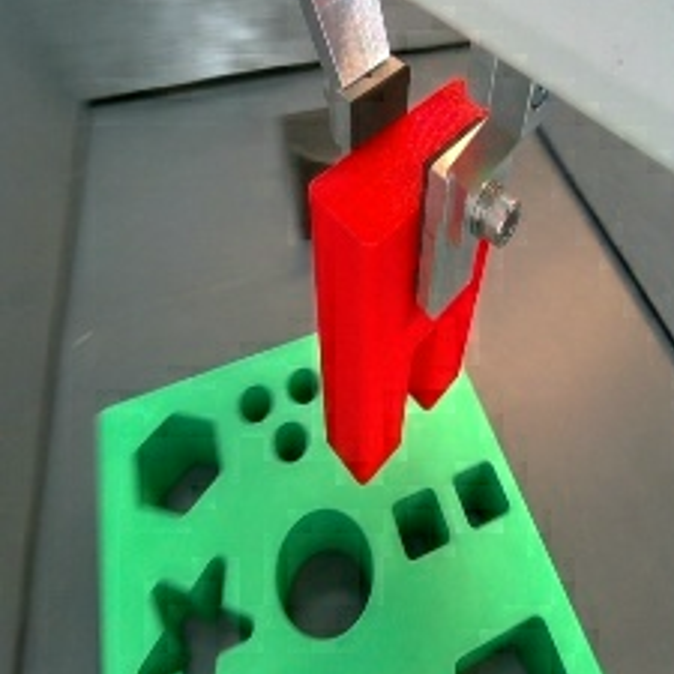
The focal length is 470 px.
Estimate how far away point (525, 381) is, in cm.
37.5
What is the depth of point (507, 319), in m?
0.404
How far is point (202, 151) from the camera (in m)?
0.501
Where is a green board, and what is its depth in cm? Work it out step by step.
Pixel: (223, 489)
Endpoints: (103, 531), (534, 531)
Apparent size = 534 - 103 = 431 px
Real size: about 24.1 cm
Distance = focal length * real size / apparent size = 470 * 24.1 / 431 = 26.3 cm
